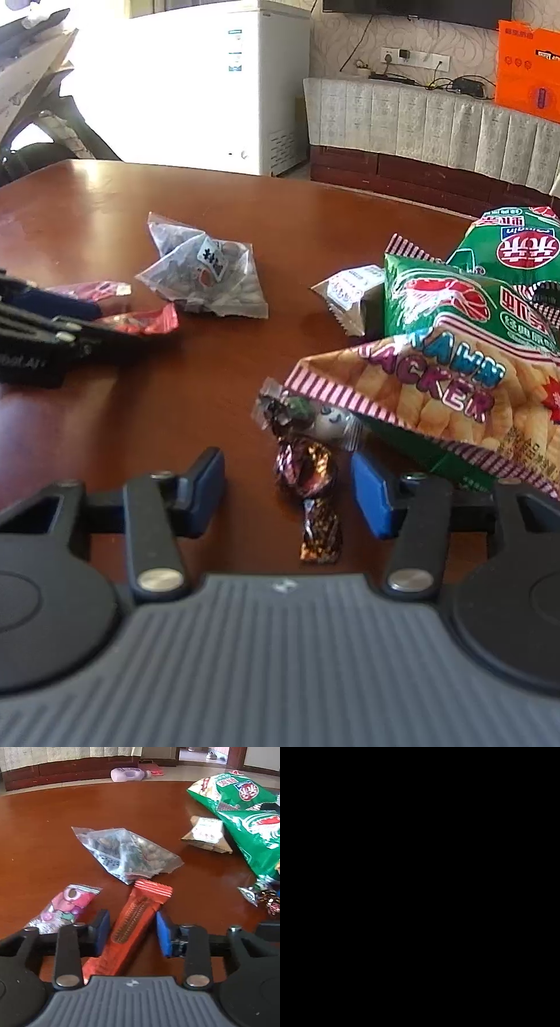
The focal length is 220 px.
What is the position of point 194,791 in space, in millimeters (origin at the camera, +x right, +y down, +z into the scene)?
(93, -157, 335)

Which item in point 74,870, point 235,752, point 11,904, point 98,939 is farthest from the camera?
point 235,752

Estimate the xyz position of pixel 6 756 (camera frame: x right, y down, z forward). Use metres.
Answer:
(-1.033, -0.976, 1.229)

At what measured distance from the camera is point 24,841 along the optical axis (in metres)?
0.24

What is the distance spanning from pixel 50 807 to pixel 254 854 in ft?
0.97

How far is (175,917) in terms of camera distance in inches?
7.16

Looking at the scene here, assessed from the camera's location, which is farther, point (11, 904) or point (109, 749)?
point (109, 749)

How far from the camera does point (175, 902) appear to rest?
7.61 inches

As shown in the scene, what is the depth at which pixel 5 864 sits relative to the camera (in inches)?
8.34

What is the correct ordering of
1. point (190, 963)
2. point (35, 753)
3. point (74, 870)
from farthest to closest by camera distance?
point (35, 753)
point (74, 870)
point (190, 963)

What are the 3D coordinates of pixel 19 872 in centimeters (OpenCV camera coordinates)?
(-12.6, -1.3, 20.5)

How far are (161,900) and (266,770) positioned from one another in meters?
3.27

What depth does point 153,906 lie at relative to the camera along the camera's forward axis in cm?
17.1

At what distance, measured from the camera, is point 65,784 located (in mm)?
1533

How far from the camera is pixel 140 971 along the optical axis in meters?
0.15

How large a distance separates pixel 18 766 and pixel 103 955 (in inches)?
70.71

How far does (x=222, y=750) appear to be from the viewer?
2607 mm

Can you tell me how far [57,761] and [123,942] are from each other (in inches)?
68.29

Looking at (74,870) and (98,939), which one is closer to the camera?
(98,939)

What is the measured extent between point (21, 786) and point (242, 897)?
1.84 meters

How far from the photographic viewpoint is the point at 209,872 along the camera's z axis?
0.23m

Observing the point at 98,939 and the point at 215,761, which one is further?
the point at 215,761

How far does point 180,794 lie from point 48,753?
1503mm
